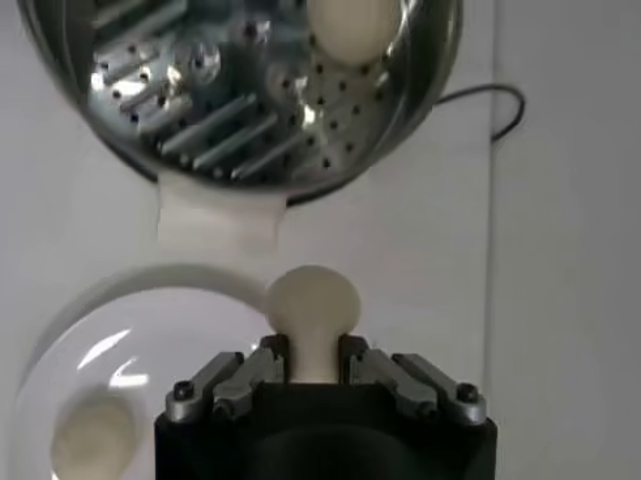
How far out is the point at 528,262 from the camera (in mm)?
558

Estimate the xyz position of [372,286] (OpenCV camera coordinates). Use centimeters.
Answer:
(6.0, 5.4, 51.0)

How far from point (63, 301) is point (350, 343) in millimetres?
346

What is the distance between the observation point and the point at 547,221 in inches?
22.40

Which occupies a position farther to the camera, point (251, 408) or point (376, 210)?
point (376, 210)

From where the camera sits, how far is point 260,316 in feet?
1.482

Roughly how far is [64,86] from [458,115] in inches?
17.79

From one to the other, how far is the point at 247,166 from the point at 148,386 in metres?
0.262

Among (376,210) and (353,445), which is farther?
(376,210)

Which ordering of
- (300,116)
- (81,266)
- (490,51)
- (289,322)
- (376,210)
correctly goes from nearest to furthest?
(289,322) → (300,116) → (81,266) → (376,210) → (490,51)

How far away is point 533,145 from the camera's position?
573mm

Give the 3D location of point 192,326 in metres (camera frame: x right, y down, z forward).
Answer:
(-0.135, 0.091, 0.446)

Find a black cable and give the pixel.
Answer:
(522, 107)

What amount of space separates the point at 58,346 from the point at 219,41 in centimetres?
32.1

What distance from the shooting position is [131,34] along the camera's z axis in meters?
0.325

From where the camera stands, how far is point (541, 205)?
56.9 centimetres

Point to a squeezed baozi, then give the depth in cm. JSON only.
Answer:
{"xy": [312, 308], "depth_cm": 23.3}

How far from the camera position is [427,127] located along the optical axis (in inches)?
21.38

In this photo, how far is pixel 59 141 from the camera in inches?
17.36
